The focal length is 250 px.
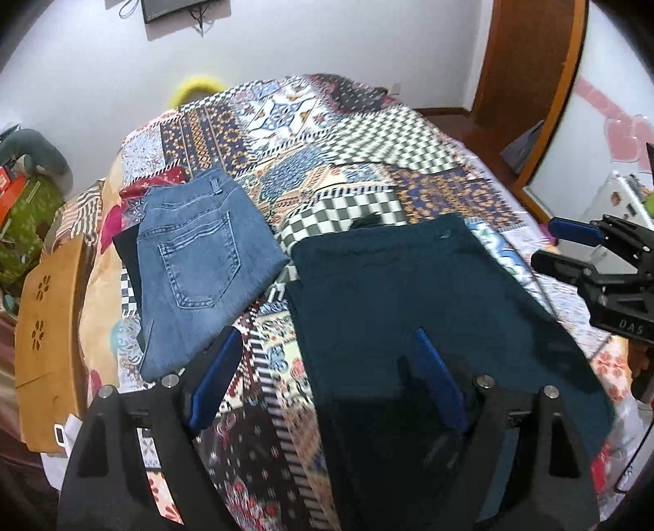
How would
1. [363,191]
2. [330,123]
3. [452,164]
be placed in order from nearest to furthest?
[363,191] < [452,164] < [330,123]

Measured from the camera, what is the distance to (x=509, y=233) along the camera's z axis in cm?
34.5

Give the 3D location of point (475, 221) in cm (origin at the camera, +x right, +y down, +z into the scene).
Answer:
(24.3, -7.1, 36.1)

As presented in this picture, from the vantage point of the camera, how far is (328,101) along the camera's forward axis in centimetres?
49.1

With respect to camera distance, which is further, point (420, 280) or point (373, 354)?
point (420, 280)

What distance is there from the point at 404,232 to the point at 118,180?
0.605m

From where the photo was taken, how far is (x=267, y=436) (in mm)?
157

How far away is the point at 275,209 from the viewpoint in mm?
351

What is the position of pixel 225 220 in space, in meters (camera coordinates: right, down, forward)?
(-0.141, -0.062, 0.329)

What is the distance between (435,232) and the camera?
0.715 ft

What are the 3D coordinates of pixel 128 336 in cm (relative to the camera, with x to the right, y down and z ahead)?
(-28.6, 10.3, 27.2)

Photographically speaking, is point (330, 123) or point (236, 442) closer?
point (236, 442)

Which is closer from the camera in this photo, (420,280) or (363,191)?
(420,280)

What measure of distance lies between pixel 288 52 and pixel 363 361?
146.1 centimetres

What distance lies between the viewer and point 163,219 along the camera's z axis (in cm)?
32.9

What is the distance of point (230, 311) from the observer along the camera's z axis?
25.5cm

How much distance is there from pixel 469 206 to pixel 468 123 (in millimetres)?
1936

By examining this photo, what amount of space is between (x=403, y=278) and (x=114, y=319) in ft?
1.343

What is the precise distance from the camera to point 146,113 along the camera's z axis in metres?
0.870

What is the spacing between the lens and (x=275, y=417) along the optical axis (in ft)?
0.545

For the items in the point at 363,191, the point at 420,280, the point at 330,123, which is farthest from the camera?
the point at 330,123

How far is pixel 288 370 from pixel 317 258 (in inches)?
3.73

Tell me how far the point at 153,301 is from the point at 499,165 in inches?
75.41
